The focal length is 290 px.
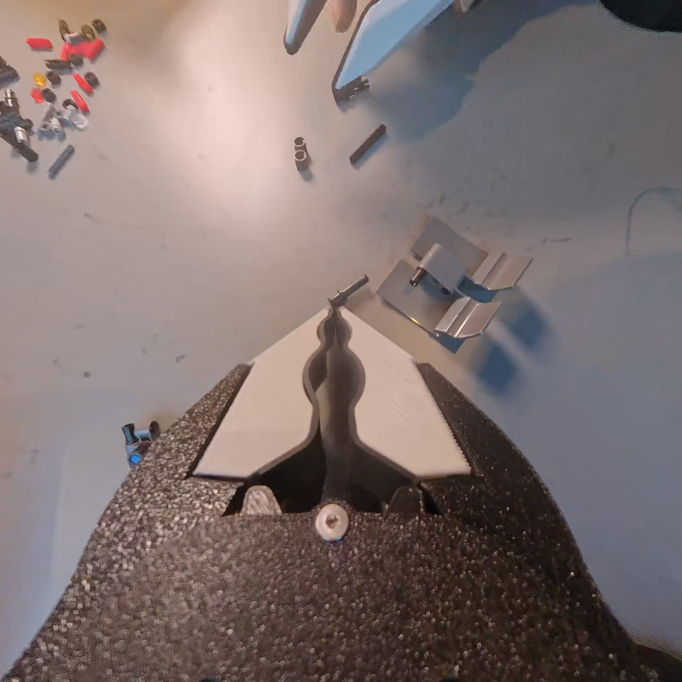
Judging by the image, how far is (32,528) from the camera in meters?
0.138

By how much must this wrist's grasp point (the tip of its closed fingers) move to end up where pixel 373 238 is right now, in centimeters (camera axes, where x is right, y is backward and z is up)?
(1.8, -1.2, 4.4)

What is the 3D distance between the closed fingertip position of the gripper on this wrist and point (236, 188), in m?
0.104

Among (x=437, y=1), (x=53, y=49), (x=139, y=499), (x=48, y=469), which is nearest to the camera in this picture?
(x=139, y=499)

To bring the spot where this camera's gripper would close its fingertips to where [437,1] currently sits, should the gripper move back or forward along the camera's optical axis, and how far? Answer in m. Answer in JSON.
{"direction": "back", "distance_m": 0.033}

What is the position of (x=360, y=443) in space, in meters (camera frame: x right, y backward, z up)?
(0.005, -0.071, -0.025)

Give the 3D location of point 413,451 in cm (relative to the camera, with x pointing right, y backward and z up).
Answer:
(1.8, -6.9, -2.7)

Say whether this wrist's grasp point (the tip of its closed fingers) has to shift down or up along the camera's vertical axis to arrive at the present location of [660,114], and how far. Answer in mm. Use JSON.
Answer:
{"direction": "up", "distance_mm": 122}

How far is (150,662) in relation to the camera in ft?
0.123

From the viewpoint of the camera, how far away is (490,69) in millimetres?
186

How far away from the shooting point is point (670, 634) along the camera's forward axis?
0.117m

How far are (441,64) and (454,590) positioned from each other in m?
0.269

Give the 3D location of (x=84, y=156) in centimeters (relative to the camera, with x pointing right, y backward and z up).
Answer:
(-16.7, -18.5, 11.9)

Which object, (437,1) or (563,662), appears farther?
(437,1)

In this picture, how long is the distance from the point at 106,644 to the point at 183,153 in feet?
0.745

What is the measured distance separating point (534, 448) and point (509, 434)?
0.48 inches

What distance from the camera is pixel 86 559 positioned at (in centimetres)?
12.5

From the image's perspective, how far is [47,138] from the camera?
0.622ft

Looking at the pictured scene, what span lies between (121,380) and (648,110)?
34.4 cm

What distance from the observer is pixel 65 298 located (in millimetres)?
164

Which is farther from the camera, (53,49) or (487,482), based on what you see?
(53,49)

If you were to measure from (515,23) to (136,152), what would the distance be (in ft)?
0.875

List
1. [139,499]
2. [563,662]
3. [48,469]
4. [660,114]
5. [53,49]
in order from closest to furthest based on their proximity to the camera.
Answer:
[563,662], [139,499], [48,469], [660,114], [53,49]

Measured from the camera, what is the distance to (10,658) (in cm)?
12.6

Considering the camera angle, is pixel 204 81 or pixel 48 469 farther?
pixel 204 81

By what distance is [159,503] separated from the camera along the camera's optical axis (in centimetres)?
5.8

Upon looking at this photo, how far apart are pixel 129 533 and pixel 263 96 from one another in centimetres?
24.1
